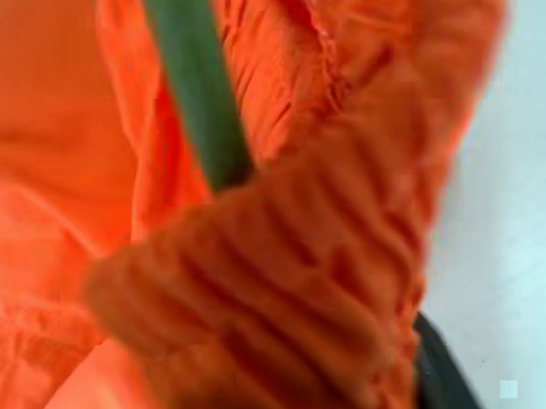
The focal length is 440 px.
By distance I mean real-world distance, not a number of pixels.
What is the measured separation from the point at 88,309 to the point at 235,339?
0.046 metres

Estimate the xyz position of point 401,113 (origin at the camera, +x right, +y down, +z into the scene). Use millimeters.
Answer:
(32, -22, 108)

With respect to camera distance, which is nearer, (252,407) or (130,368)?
(252,407)

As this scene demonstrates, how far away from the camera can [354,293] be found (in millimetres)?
89

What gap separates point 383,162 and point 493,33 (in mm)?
49

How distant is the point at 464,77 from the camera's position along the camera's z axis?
0.113 metres

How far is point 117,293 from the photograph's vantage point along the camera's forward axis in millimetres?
97

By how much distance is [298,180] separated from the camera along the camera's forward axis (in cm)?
9.7

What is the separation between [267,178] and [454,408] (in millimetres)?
59

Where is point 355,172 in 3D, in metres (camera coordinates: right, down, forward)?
(0.019, -0.008, 0.101)

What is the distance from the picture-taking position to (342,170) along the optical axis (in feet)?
0.328

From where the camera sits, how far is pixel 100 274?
10.0 cm

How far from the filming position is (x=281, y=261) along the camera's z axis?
0.296ft

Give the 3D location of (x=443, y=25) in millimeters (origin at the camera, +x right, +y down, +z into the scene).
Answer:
(43, -45, 110)

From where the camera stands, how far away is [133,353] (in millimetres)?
97

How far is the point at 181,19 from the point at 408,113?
2.56 inches

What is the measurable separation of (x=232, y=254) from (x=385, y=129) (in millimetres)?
48

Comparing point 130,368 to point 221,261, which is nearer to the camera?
point 221,261

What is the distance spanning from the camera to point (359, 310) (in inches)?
3.36

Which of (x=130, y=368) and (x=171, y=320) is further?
(x=130, y=368)
